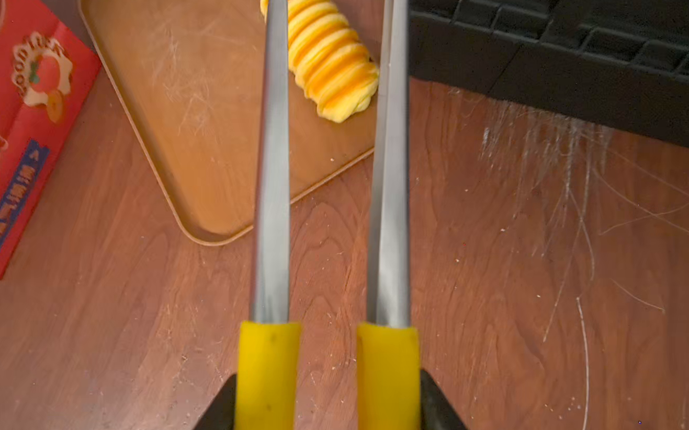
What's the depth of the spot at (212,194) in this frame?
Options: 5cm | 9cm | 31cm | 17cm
31cm
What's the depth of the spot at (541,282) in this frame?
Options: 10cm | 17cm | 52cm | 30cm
30cm
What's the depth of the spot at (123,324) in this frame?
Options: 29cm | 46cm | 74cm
29cm
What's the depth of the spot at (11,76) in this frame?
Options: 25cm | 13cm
25cm
